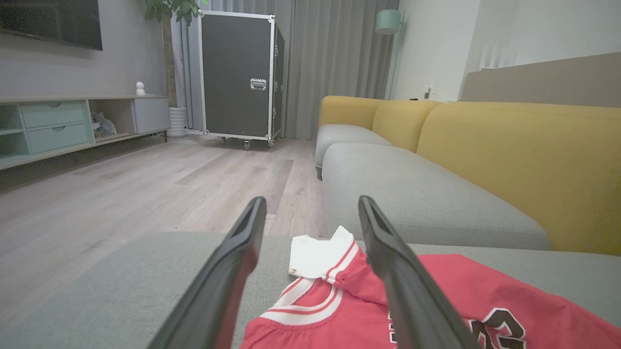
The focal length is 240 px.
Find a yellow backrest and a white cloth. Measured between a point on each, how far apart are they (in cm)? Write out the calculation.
Yellow backrest: at (535, 151), depth ≈ 74.2 cm
White cloth: at (316, 253), depth ≈ 37.2 cm
Offset across the image ≈ 75.2 cm
Depth offset = 74.2 - 37.2 = 37.0 cm
Straight-line distance = √(offset across the image² + depth offset²) = √(75.2² + 37.0²) = 83.8 cm
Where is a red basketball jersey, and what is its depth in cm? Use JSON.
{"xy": [328, 313], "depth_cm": 26.1}
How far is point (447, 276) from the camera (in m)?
0.28
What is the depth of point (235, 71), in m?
2.31
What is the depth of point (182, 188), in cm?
148.0
